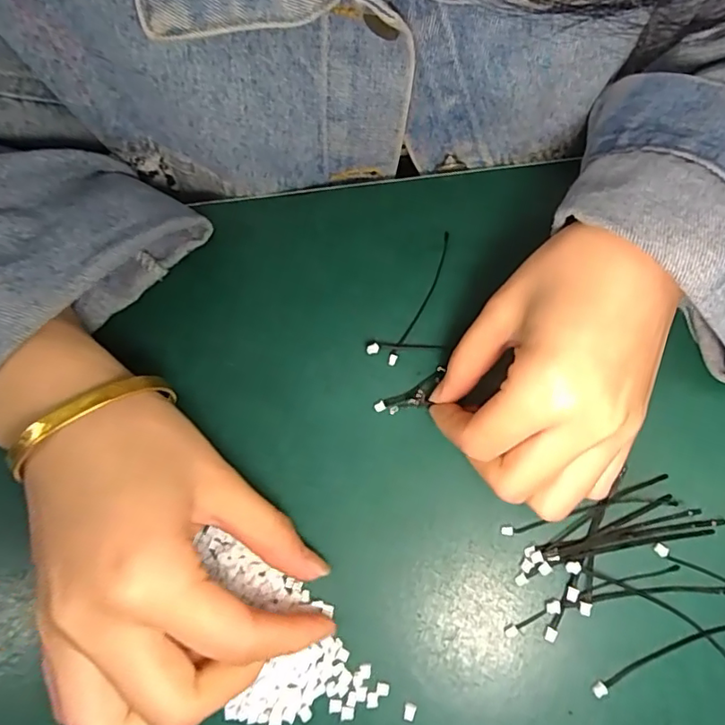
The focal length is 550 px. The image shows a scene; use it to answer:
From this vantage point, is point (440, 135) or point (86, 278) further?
point (440, 135)

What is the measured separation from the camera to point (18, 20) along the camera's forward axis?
0.221 metres

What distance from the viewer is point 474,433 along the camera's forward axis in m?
0.195

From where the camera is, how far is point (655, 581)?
21.7 centimetres

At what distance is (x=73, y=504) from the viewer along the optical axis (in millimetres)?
186

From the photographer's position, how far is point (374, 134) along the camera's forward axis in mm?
269

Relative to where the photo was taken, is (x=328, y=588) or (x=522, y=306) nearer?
(x=522, y=306)

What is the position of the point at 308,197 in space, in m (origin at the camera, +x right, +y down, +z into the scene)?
(-0.028, -0.088, 0.286)

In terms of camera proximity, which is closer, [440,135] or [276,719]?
[276,719]

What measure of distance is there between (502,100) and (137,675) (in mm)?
258

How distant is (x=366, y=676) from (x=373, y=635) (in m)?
0.013

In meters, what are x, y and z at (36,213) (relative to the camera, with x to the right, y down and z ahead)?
(-0.139, -0.066, 0.248)

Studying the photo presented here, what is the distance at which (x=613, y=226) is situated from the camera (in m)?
0.173

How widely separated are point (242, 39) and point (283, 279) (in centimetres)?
10.6

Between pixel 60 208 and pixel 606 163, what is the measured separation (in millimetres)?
233

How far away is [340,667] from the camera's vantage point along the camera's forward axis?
0.733 feet

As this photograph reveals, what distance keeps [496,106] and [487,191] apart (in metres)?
0.043

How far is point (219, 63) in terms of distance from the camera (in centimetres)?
22.6

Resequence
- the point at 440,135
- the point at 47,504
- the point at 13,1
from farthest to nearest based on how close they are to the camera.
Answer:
the point at 440,135 > the point at 13,1 > the point at 47,504

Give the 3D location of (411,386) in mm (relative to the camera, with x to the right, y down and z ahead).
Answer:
(23, 10, 251)

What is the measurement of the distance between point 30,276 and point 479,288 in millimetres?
185

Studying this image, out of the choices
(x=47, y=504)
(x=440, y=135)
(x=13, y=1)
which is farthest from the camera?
(x=440, y=135)

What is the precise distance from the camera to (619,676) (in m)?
0.211
